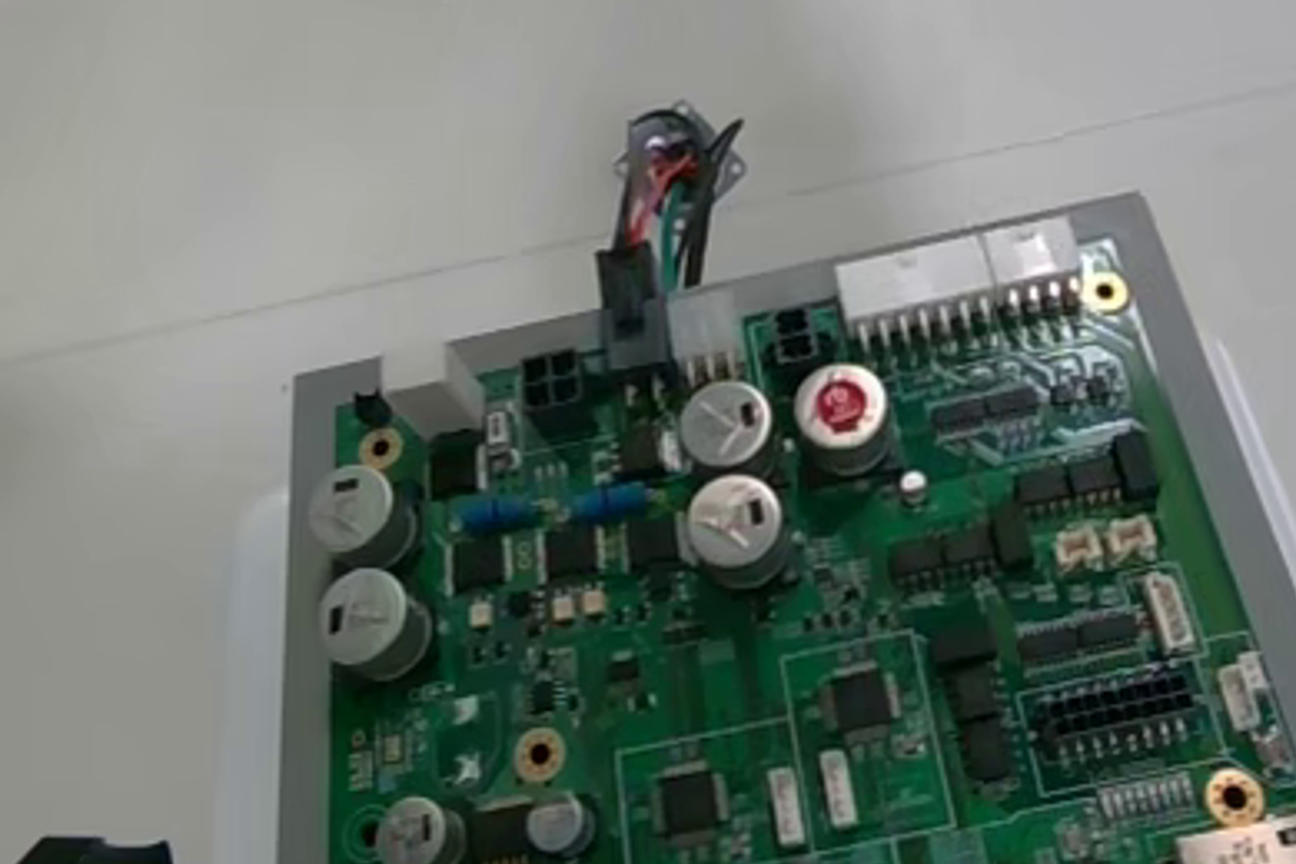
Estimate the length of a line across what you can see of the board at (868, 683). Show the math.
Real size ≈ 17.4 cm
Opposite edges: (331, 797), (1244, 604)
Size in the image = √((1244 − 331)² + (797 − 604)²) = 933 px
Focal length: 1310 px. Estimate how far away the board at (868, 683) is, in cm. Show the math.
Depth = focal length × real size / size in the image = 1310 × 17.4 / 933 = 24.4 cm
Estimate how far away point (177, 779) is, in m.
0.390
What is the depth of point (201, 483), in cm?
44.5
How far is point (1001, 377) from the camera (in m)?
0.267
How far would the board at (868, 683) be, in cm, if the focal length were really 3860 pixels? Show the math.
Depth = focal length × real size / size in the image = 3860 × 17.4 / 933 = 72.0 cm
